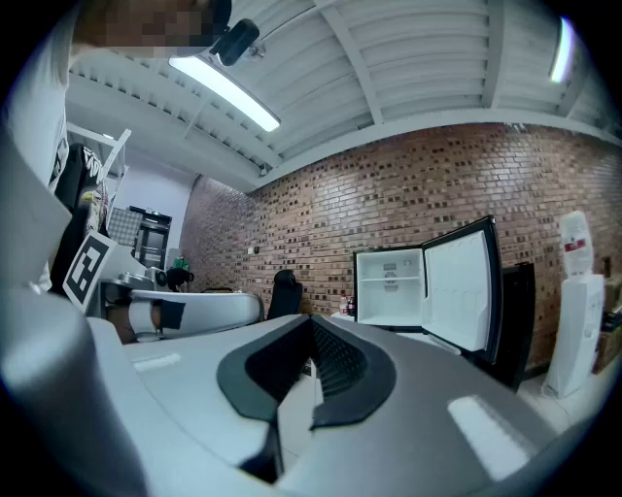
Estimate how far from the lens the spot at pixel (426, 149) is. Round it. 1.00 m from the camera.
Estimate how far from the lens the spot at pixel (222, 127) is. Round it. 1.38 m from the camera.
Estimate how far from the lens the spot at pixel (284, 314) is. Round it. 1.28 m from the camera.
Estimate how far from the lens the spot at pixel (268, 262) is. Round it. 1.76 m from the camera.
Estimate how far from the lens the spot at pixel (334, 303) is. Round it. 1.25 m from the camera.
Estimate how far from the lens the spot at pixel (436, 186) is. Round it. 0.93 m from the camera.
